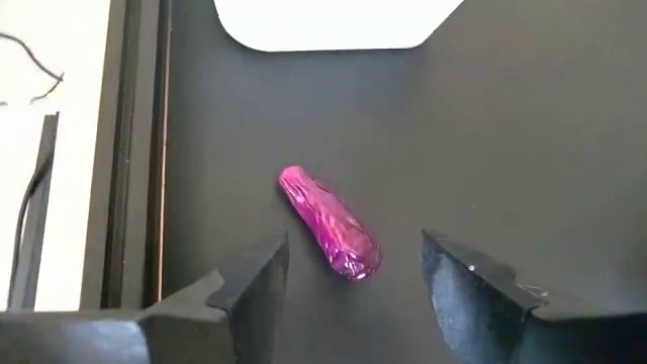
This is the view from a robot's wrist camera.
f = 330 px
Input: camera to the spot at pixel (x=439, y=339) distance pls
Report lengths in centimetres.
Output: 14.4cm
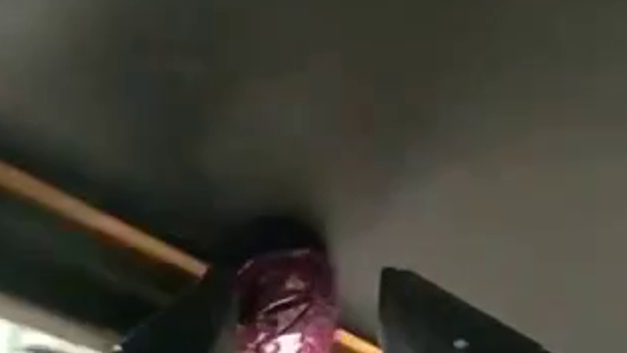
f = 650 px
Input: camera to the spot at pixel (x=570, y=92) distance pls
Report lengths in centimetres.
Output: 9.3cm
